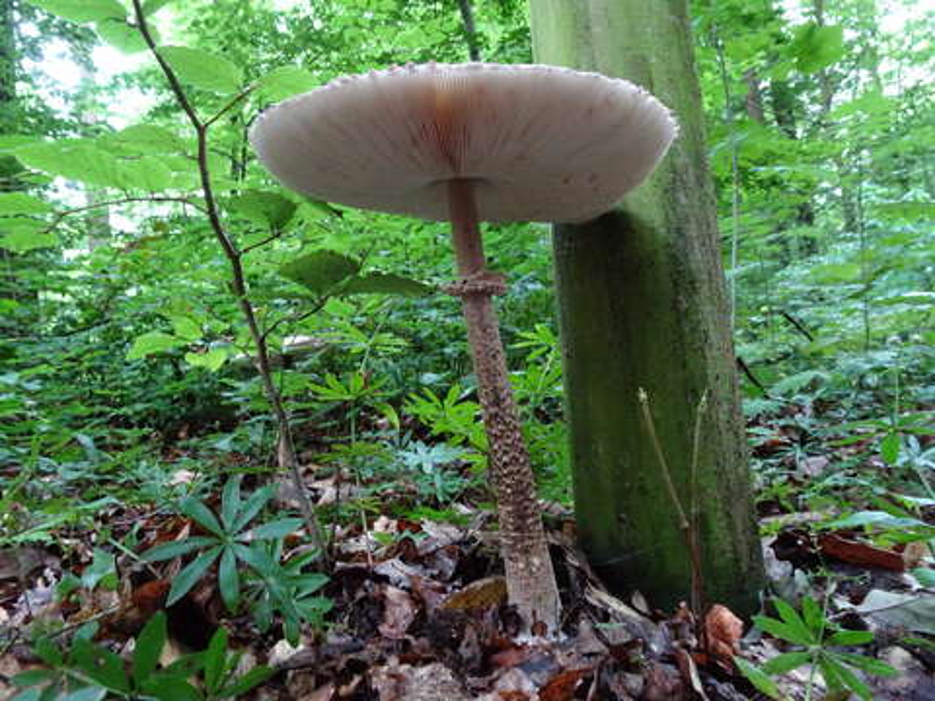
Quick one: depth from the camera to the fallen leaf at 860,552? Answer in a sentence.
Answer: Seen from the camera, the fallen leaf at 860,552 lies at a depth of 45.0 centimeters.
